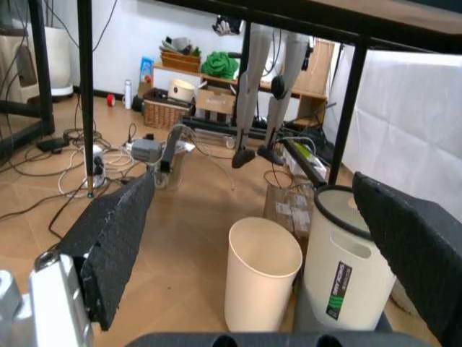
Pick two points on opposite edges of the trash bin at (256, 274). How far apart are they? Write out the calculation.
Physical size ≈ 20.0 cm
Endpoints: (226, 273), (294, 277)
Apparent size = √((294 − 226)² + (277 − 273)²) = 68 px
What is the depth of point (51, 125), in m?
1.653
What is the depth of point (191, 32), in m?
2.466
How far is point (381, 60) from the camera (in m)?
1.727
